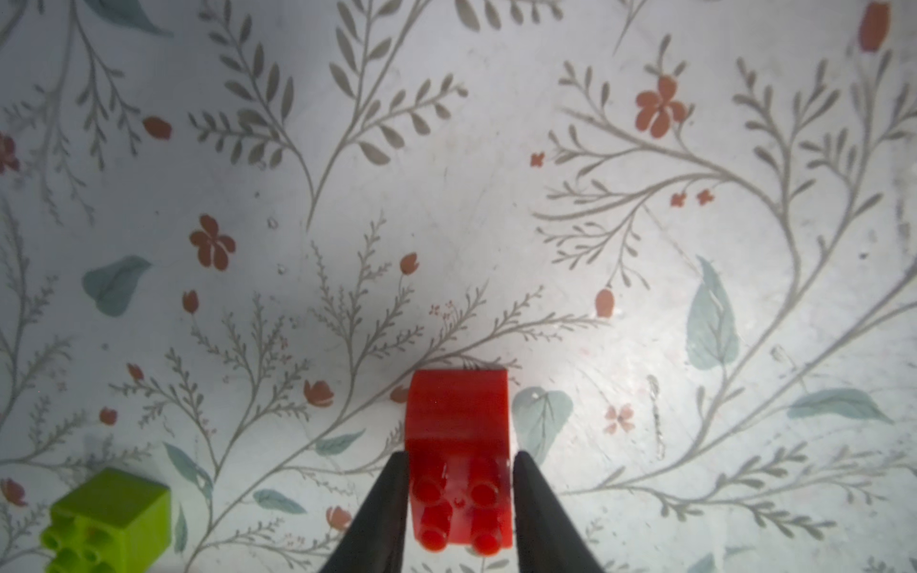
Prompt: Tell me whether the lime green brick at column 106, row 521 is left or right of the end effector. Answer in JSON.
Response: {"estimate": "left"}

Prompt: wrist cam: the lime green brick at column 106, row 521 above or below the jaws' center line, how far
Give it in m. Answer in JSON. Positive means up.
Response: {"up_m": -0.045}

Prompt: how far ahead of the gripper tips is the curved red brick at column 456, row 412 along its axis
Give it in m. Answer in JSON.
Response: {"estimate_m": 0.006}

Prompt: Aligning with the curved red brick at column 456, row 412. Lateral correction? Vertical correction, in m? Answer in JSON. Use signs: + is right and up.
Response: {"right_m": 0.000, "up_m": 0.015}

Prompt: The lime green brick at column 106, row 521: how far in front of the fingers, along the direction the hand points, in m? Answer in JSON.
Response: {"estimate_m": 0.010}

